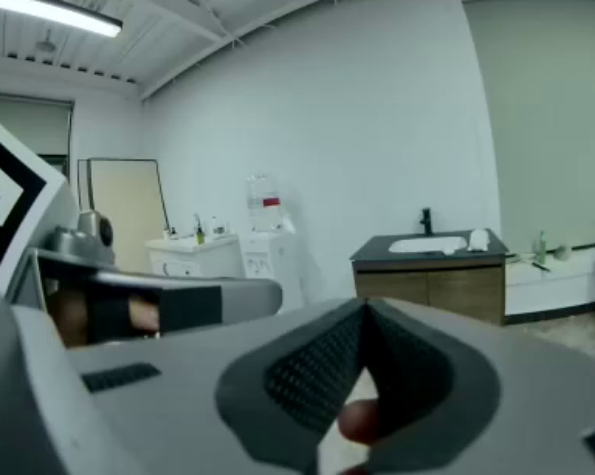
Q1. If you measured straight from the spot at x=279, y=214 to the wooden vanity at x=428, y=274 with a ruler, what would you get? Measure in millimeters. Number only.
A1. 1146

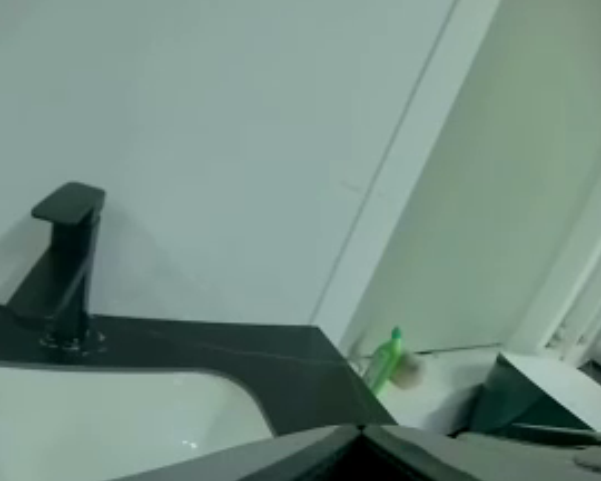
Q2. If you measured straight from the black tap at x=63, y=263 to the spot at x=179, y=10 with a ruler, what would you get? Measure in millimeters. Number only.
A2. 276

